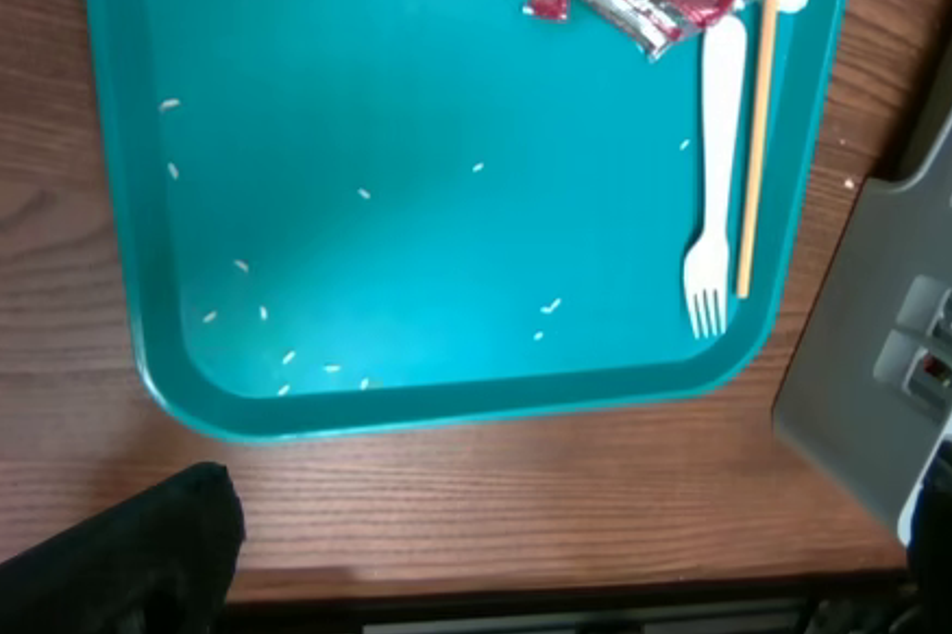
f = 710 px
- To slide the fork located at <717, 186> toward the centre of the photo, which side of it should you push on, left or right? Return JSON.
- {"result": "right"}
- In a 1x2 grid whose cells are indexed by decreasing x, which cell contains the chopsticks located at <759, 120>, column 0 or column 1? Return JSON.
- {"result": "column 0"}
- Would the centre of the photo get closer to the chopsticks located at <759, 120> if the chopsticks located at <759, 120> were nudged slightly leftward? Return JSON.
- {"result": "yes"}
